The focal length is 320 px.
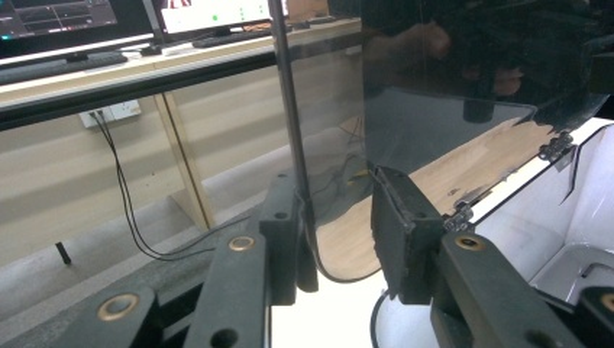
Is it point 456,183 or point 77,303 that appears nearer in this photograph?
point 456,183

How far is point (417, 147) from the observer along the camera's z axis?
14.0cm

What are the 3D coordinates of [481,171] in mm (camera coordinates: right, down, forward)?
(95, -1, 172)

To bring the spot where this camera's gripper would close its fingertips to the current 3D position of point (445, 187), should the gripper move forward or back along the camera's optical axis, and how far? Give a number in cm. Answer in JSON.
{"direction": "forward", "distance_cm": 4.6}

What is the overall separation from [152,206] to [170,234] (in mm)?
267

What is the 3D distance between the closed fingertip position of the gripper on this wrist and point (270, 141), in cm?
137.7

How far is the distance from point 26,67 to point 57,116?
2.315ft

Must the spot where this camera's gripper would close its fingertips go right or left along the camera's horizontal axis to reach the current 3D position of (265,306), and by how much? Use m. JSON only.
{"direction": "left", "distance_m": 0.017}

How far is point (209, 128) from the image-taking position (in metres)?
1.266

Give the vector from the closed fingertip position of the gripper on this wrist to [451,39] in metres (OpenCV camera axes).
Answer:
(0.050, -0.063, 0.016)

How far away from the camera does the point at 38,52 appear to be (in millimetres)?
1136

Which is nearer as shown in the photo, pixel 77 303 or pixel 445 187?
pixel 445 187

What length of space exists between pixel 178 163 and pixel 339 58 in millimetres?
1248

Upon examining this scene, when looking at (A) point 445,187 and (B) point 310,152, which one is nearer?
(B) point 310,152

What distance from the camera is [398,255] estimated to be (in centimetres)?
8.1

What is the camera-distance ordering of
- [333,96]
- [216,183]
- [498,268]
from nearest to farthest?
1. [498,268]
2. [333,96]
3. [216,183]

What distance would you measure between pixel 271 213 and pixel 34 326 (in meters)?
1.453

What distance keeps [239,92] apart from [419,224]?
51.01 inches

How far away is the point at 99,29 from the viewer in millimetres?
1204

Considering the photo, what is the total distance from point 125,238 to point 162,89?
0.947 m

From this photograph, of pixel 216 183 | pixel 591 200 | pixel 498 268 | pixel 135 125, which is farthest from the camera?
pixel 216 183

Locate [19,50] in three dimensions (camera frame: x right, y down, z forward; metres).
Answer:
(-1.020, -0.441, 1.108)

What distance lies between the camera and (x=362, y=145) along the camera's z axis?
0.110 m

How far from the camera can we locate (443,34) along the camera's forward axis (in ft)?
0.407

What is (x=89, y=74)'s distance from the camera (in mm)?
960

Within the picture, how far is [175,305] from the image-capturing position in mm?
65

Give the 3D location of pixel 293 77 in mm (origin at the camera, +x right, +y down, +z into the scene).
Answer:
(-4, -25, 82)
